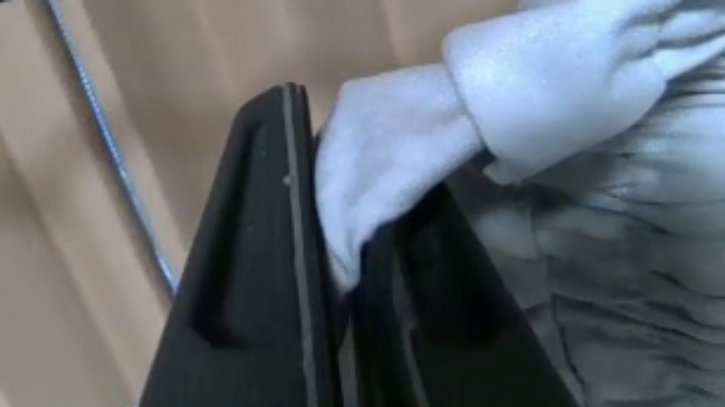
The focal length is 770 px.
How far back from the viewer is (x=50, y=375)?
0.777 metres

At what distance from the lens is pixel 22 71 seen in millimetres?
571

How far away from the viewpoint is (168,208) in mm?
665

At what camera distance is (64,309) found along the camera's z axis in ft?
2.385

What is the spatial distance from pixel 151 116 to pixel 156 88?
0.027 metres

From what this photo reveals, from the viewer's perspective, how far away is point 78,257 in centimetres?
68.8

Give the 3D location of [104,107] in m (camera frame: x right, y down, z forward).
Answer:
(-0.209, -0.078, 0.598)

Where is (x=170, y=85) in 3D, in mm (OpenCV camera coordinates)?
(-154, -94, 595)

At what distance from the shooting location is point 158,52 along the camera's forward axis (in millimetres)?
575

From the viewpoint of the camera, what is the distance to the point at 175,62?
58.1cm

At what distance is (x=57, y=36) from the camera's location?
55.6 centimetres

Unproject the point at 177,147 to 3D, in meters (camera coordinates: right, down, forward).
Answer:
(-0.156, -0.048, 0.630)

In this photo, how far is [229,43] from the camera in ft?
1.878

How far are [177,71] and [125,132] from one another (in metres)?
0.073
